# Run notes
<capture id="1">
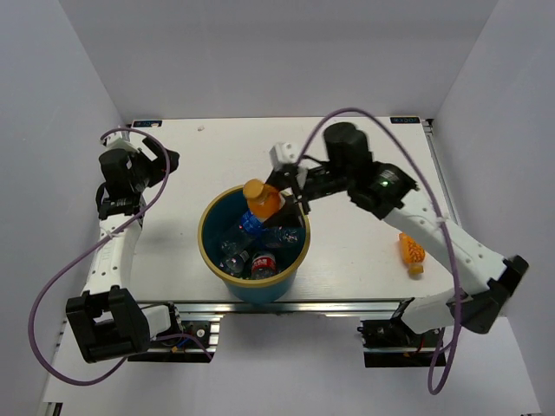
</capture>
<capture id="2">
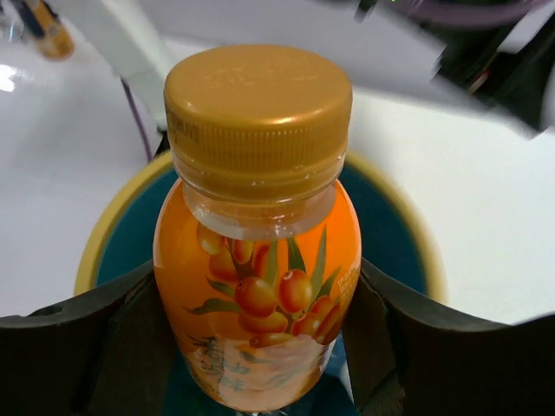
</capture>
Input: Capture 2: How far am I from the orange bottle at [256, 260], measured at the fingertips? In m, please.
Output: roughly 0.069 m
